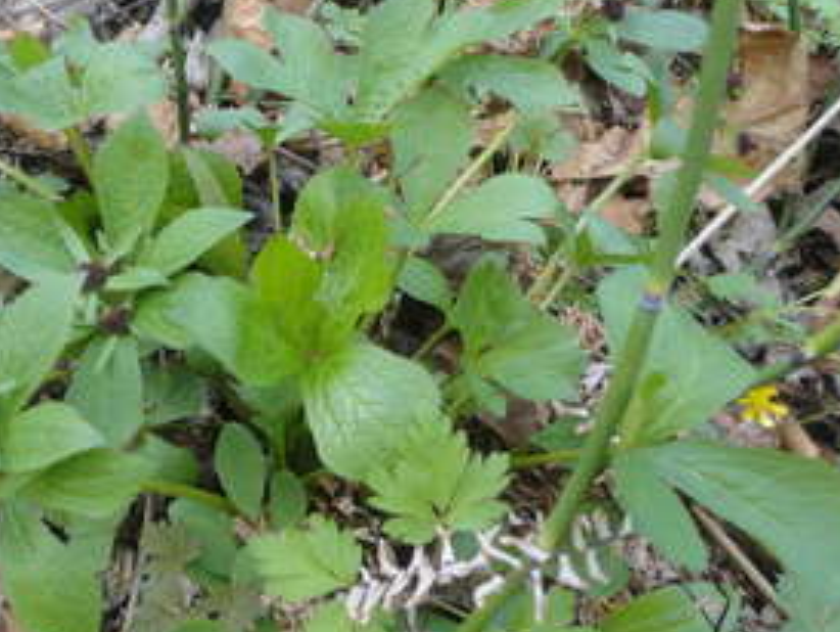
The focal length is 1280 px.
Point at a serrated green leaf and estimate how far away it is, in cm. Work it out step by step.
Pixel: (308, 559)
Opposite edges: (255, 562), (360, 556)
Span in the image = sqrt((360 - 255)^2 + (562 - 556)^2) = 105 px
Physical span: about 2.9 cm
Distance = focal length * physical span / span in the image = 1280 * 2.9 / 105 = 35.4 cm
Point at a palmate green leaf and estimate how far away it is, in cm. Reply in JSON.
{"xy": [774, 504], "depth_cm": 32.6}
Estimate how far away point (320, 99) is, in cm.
41.7
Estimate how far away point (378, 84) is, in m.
0.42
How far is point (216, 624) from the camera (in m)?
0.39
